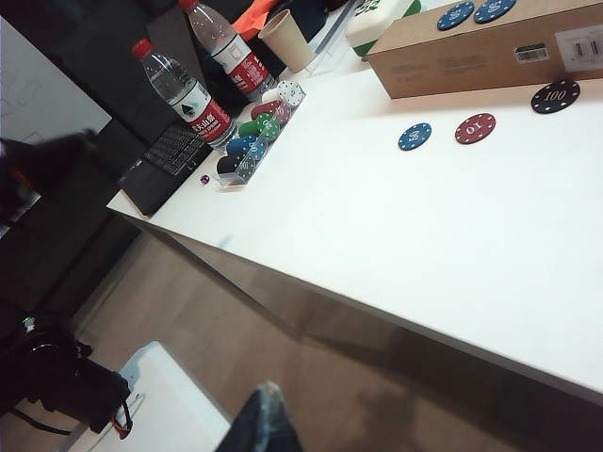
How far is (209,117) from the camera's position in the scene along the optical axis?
0.763 meters

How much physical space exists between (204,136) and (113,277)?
227.5 cm

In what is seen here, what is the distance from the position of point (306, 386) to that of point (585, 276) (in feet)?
3.601

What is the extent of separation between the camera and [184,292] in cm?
206.3

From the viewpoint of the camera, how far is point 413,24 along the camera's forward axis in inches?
19.17

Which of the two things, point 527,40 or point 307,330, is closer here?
point 527,40

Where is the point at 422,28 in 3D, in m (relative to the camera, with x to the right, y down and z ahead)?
(0.125, -0.212, 0.465)

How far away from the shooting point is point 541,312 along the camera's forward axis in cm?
27.0

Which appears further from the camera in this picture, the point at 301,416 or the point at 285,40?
the point at 301,416

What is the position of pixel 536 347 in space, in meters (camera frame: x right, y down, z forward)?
(0.138, 0.074, 0.259)

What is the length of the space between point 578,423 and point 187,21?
1051mm

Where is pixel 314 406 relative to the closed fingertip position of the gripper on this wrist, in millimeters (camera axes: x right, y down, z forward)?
(29, 470, 1104)

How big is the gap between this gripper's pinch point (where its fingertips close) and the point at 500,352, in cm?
22.2

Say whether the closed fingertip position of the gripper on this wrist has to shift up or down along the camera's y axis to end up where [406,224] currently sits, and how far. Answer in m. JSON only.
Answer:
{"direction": "up", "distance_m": 0.037}

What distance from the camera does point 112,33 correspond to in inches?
93.45

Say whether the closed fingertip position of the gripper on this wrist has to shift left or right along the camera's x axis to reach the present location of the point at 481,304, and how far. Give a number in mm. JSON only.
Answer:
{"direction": "right", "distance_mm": 130}

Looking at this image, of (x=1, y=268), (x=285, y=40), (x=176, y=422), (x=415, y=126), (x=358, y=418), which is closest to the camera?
(x=176, y=422)

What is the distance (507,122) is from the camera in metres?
0.393

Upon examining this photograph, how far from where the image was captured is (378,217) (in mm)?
422

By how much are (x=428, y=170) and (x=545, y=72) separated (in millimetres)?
131

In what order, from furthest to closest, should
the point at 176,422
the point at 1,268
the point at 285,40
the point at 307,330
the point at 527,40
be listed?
the point at 1,268 > the point at 307,330 > the point at 285,40 > the point at 176,422 > the point at 527,40

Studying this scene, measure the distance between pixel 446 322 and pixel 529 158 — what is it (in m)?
0.156

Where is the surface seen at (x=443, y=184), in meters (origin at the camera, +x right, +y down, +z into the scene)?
(0.126, -0.038, 0.396)

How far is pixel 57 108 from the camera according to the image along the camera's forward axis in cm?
215.9

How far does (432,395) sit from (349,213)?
0.741 m

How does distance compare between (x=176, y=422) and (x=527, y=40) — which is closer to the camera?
(x=527, y=40)

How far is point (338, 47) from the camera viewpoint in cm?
78.4
